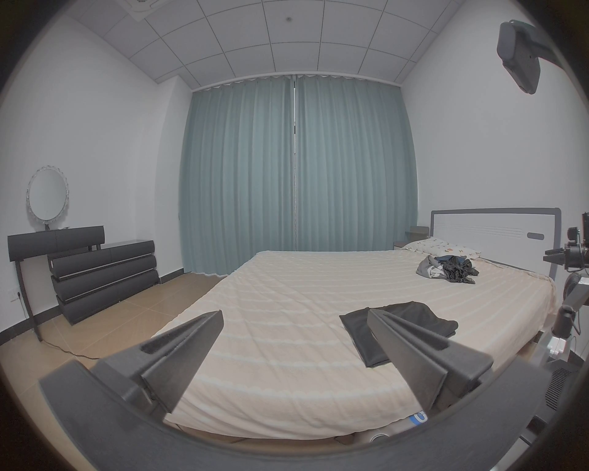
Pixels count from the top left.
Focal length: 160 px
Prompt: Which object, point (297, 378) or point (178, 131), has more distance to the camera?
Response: Point (178, 131)

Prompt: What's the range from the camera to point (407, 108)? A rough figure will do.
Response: 5 feet

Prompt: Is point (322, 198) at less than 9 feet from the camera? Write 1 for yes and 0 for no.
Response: 1

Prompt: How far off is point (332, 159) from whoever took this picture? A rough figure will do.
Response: 6 feet

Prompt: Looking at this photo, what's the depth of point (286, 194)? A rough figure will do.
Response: 6 feet

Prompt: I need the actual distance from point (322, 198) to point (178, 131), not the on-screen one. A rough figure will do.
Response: 7 feet

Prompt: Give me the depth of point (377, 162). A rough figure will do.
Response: 6 feet

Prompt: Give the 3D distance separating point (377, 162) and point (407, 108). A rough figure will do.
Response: 4 feet

